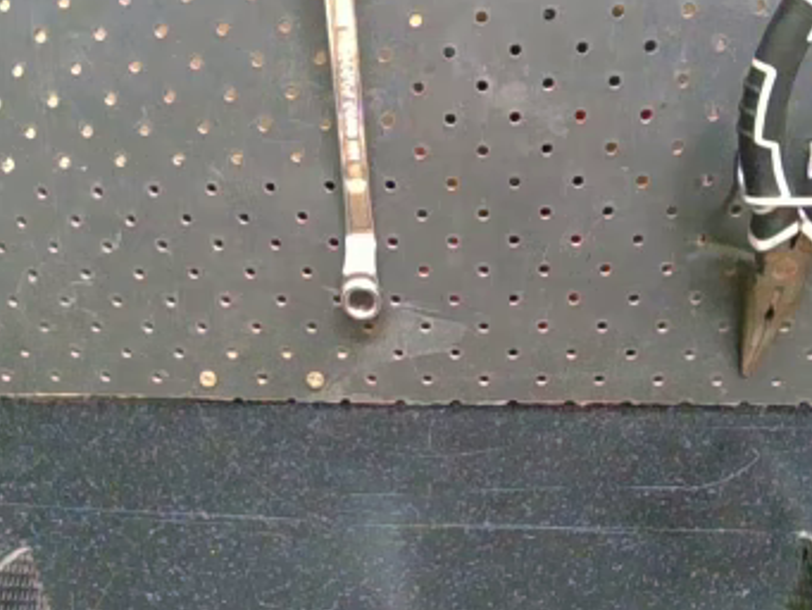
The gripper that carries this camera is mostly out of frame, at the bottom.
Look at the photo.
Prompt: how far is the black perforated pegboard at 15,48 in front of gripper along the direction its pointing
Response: Around 25.4 cm

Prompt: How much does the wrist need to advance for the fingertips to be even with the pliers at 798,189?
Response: Around 23.7 cm

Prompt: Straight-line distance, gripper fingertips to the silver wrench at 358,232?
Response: Around 24.9 cm

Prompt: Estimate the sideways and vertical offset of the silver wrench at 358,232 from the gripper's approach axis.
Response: 3.3 cm left; 4.9 cm down

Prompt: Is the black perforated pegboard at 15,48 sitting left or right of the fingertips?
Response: Left

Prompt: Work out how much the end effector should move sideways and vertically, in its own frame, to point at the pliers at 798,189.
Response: 14.7 cm right; 2.4 cm down

